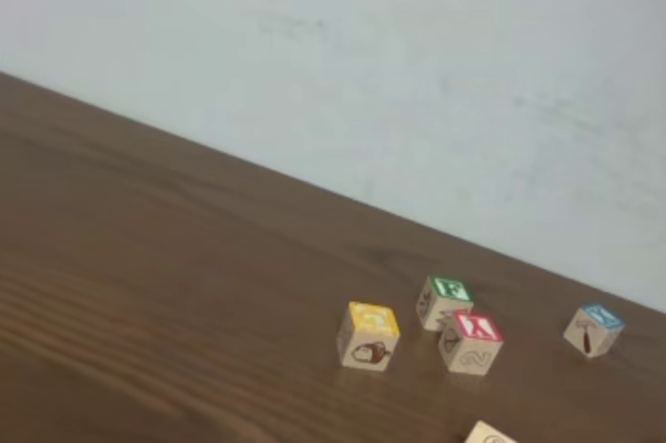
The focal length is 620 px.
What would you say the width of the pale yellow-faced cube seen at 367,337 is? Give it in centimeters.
about 3.6 cm
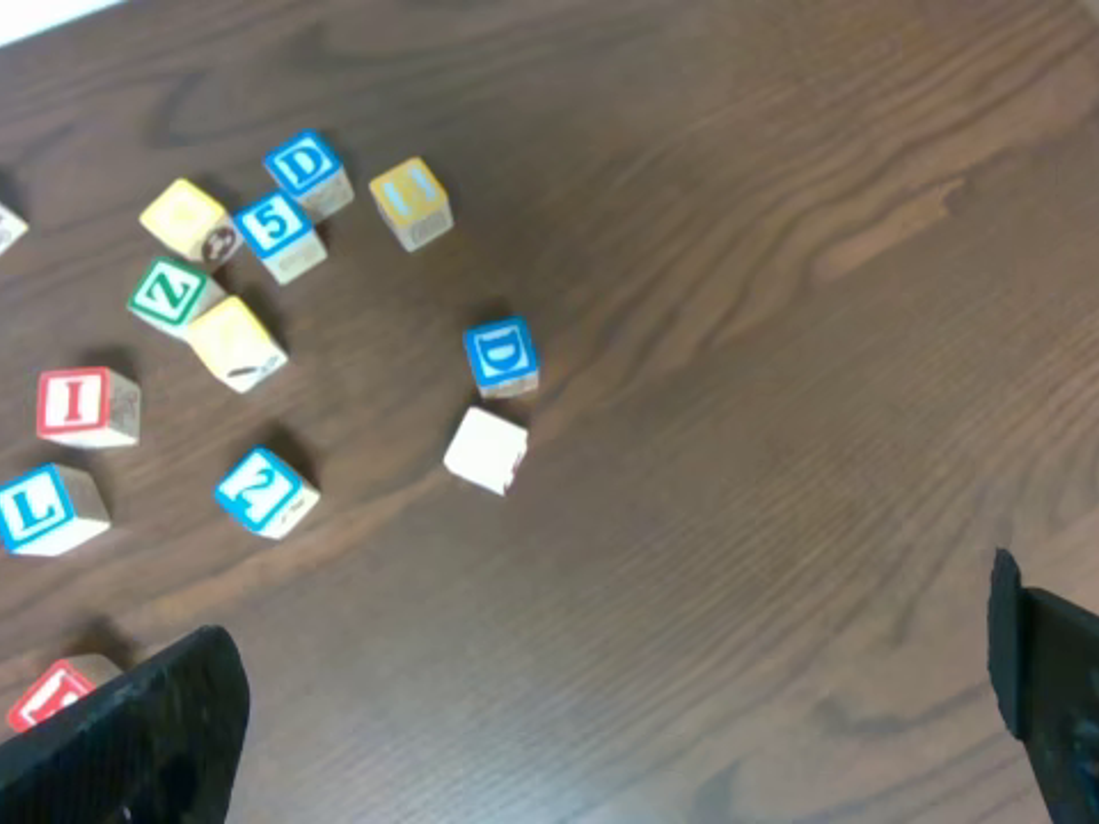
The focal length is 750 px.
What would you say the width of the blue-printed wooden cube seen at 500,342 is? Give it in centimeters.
about 3.0 cm
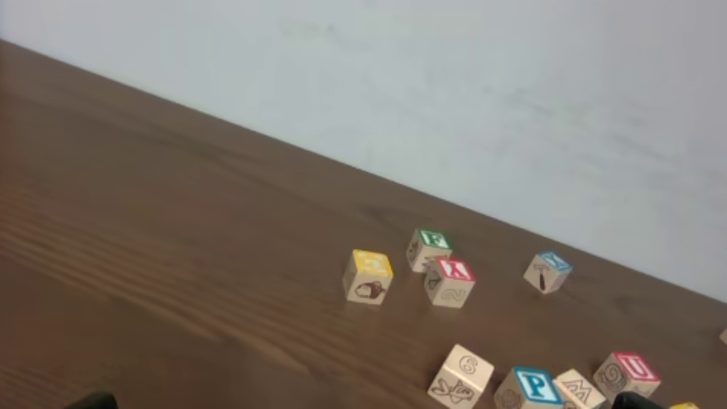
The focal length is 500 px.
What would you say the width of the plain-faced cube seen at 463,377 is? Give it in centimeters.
about 2.8 cm
